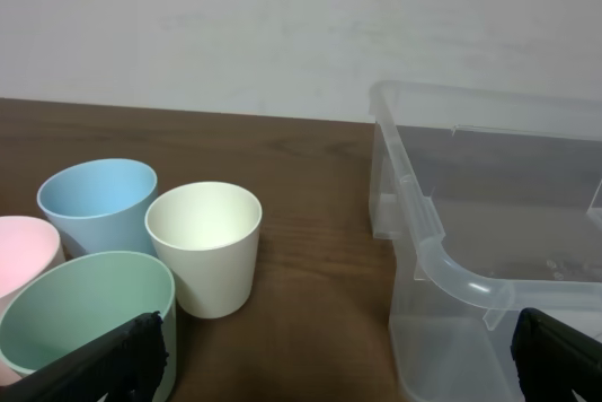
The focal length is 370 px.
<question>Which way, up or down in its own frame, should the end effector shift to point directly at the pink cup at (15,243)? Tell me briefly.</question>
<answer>Move down.</answer>
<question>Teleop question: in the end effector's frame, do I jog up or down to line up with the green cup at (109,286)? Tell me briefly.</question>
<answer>Move the gripper down.</answer>
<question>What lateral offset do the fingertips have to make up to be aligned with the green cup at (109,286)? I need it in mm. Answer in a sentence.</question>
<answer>The side-to-side move that centers the gripper on the green cup at (109,286) is 134 mm left.</answer>
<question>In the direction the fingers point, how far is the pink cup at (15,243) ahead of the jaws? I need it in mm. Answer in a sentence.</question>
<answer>Along the gripper's pointing direction, the pink cup at (15,243) lies ahead of the fingertips by 128 mm.</answer>
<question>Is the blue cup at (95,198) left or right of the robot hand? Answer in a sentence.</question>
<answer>Aligning the TCP with the blue cup at (95,198) requires a shift to the left.</answer>
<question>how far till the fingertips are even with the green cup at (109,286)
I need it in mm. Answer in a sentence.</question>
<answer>The along-axis distance from the fingertips to the green cup at (109,286) works out to 105 mm.</answer>
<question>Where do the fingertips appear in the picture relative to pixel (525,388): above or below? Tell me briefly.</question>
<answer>The fingertips appear above pixel (525,388) in the picture.</answer>
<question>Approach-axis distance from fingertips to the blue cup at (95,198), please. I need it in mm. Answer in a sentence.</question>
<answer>The approach depth from the fingertips to the blue cup at (95,198) is about 195 mm.</answer>
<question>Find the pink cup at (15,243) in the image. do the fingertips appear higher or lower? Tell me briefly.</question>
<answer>In the image, the fingertips appear lower than the pink cup at (15,243).</answer>
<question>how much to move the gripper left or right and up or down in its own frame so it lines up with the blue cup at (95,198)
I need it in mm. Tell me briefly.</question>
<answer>Move 192 mm left and 56 mm down.</answer>
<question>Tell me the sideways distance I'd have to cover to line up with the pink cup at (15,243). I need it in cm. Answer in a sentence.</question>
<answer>Measured sideways from the fingers, the position of the pink cup at (15,243) is 21 cm left.</answer>
